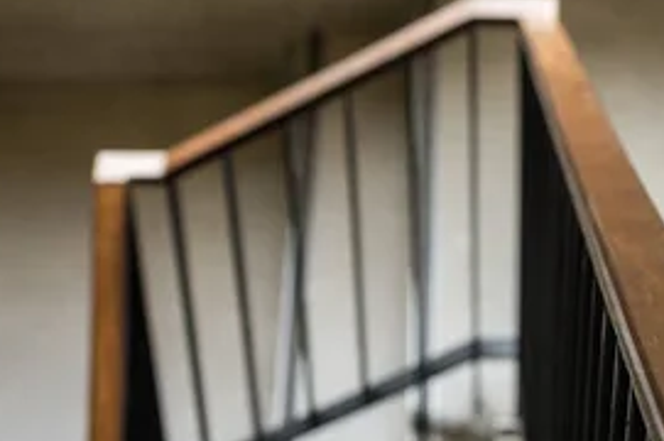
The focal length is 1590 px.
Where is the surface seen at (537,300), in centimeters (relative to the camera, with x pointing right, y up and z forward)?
(35, -14, 269)

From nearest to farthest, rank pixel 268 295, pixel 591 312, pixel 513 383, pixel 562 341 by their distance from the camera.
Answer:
pixel 591 312 < pixel 562 341 < pixel 513 383 < pixel 268 295

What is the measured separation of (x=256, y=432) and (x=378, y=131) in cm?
127

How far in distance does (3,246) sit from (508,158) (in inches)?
52.9

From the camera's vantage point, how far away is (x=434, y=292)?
3466mm

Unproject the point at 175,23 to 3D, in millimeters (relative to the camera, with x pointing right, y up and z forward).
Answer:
(-446, 562, 4619)

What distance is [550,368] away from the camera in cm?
244

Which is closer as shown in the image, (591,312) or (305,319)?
(591,312)

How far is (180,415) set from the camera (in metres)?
3.63

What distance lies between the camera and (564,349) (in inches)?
87.1

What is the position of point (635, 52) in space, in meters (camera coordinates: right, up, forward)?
(0.81, 0.45, 4.21)

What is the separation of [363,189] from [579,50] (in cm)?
70

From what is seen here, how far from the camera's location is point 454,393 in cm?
320

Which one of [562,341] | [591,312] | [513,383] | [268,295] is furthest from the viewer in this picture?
[268,295]

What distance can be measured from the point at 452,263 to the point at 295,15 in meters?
1.28

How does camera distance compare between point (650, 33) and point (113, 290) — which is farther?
point (650, 33)

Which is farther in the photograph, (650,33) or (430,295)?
(650,33)

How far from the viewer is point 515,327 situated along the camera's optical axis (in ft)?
10.8

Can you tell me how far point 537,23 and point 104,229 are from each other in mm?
792

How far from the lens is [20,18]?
463 cm

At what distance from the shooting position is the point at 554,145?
7.27 feet

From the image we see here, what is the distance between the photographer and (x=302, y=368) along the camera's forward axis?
3401mm

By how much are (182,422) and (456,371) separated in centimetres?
71
